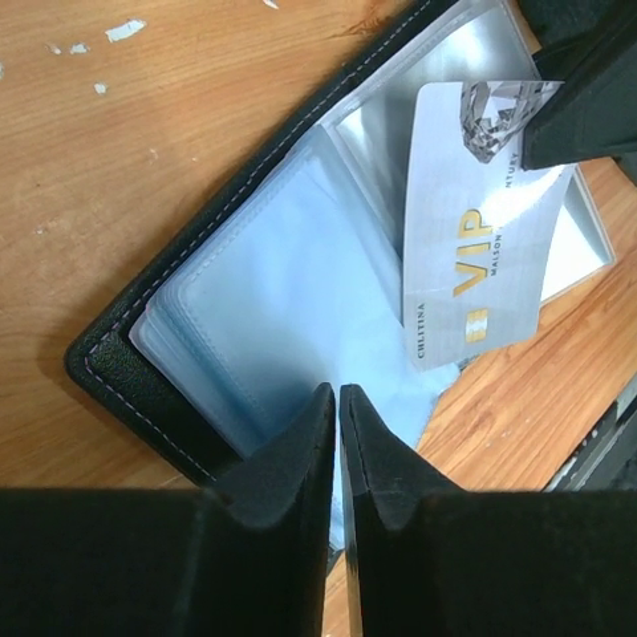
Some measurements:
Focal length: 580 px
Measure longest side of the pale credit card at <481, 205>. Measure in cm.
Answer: 8.2 cm
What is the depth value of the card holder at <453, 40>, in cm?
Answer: 15.8 cm
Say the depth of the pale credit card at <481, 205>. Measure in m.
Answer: 0.165 m
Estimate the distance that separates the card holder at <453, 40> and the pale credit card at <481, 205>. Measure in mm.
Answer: 46 mm
